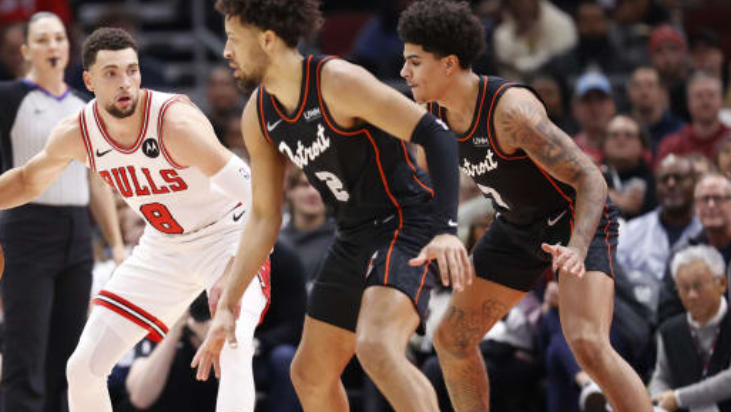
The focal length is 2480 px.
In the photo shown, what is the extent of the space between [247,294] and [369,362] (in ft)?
5.69

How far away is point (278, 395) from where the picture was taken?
613 inches

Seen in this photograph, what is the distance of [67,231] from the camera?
534 inches

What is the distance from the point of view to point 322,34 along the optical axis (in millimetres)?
24875

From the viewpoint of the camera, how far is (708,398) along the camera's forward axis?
14.1 m

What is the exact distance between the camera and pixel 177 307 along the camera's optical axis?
1148cm

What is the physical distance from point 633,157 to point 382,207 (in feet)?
26.9

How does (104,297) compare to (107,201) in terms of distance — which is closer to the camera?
(104,297)

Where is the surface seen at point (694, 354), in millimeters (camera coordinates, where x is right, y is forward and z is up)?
(1912, 14430, -861)

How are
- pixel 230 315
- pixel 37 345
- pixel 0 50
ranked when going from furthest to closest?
pixel 0 50 > pixel 37 345 > pixel 230 315

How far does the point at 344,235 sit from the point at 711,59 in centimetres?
1198

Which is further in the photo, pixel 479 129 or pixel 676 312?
pixel 676 312

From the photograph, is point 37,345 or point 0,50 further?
point 0,50

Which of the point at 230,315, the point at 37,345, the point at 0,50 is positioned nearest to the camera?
the point at 230,315

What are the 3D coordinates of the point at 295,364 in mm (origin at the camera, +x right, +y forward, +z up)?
(-291, 10332, -659)

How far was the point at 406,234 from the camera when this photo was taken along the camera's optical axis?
9.93 m

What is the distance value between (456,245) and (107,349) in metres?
2.50

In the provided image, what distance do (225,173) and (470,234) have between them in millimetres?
5323

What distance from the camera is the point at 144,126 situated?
36.7ft

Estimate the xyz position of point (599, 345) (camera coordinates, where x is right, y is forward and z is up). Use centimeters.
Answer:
(97, 1027, -58)

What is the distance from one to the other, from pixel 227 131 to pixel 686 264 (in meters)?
6.60

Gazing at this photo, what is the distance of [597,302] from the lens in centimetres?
1042

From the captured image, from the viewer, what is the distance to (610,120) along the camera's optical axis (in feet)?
63.8
